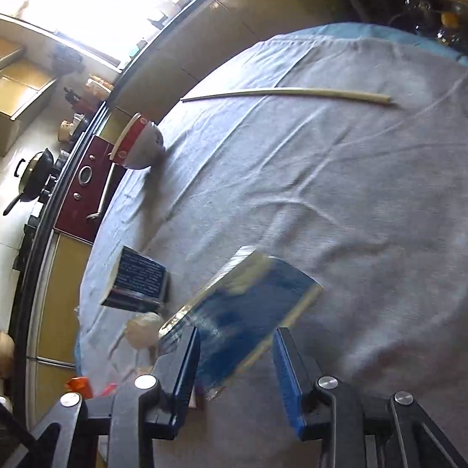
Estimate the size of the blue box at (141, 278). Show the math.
Physical size ≈ 6.9 cm
Edge pixels: (130, 311), (149, 258)
Size in the image = √((149 - 130)² + (311 - 258)²) = 56 px
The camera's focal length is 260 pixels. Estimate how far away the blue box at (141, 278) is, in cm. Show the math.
Distance from the camera = focal length × physical size / size in the image = 260 × 6.9 / 56 = 32.0 cm
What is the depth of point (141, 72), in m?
1.07
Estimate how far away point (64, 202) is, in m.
0.77
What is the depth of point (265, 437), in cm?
17.1
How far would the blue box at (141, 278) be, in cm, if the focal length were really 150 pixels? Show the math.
Distance from the camera = focal length × physical size / size in the image = 150 × 6.9 / 56 = 18.5 cm
